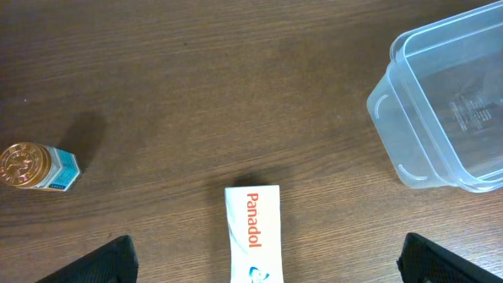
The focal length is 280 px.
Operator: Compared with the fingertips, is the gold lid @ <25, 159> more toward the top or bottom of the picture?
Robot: The gold lid @ <25, 159> is closer to the top edge than the fingertips.
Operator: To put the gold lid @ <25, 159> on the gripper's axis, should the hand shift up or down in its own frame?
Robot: Move the gripper down.
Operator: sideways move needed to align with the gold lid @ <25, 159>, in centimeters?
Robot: I'd say 20.9 cm left.
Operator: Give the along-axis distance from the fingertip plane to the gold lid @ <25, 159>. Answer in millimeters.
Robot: I'd say 134 mm.
